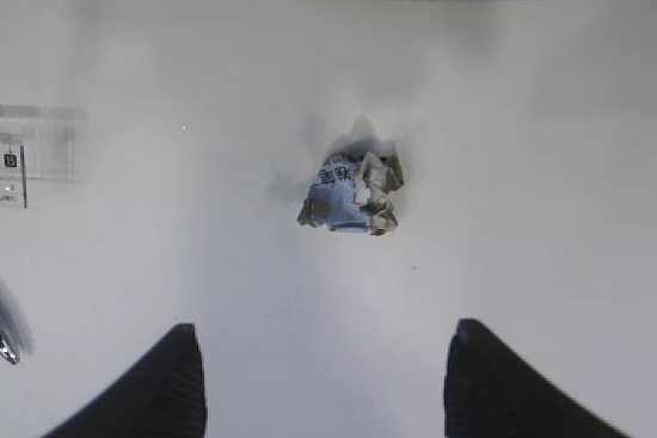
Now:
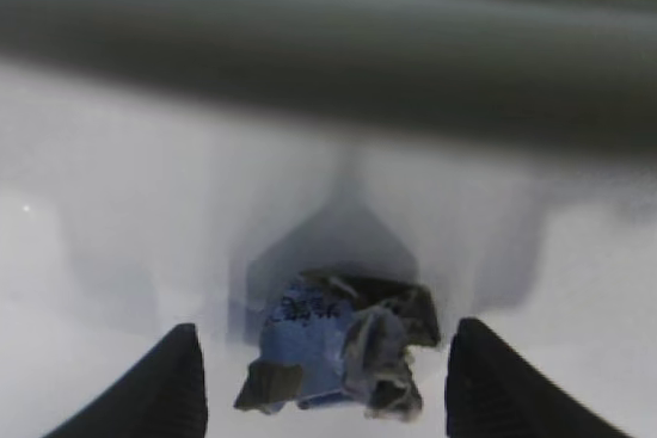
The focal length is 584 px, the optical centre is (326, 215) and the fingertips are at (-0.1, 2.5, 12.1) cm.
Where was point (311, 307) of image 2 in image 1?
[335, 174]
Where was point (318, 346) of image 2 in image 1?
[339, 197]
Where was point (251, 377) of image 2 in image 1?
[305, 206]
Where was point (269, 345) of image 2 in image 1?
[313, 195]
